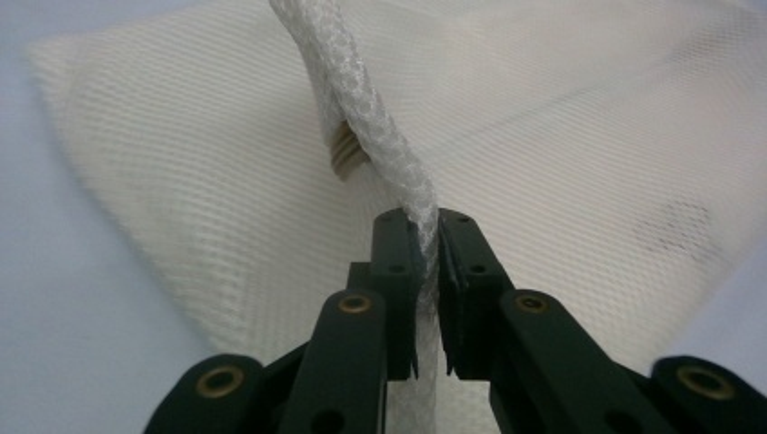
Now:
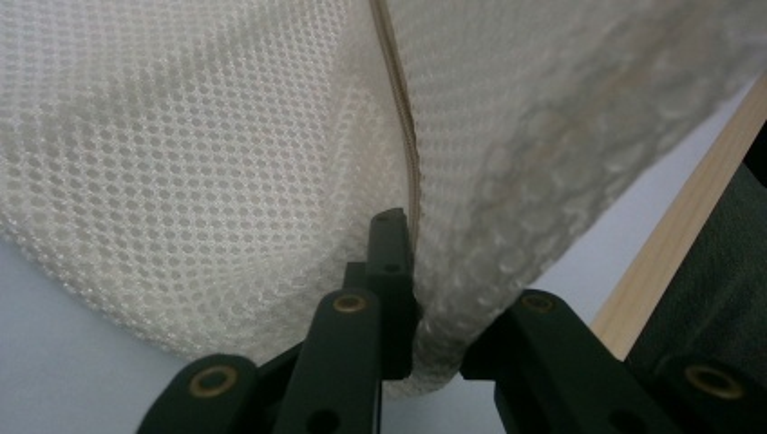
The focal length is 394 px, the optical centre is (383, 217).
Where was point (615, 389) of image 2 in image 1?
on the gripper
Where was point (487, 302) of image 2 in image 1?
moved
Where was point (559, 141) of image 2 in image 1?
moved
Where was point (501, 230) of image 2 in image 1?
moved
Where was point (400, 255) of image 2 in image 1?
on the gripper
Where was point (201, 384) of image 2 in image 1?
on the gripper
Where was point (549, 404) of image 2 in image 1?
on the gripper
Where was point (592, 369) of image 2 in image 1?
on the gripper
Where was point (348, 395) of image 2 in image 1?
on the gripper
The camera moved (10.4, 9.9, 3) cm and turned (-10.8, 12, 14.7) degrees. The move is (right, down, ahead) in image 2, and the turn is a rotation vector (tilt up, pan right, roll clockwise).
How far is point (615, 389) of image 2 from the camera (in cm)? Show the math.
Match in image 1: it moves with the camera, so can't triangulate
Depth by eye ≈ 5.0 cm
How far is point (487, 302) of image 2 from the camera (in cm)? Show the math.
Match in image 1: it moved, so can't triangulate
Depth by eye ≈ 6.7 cm
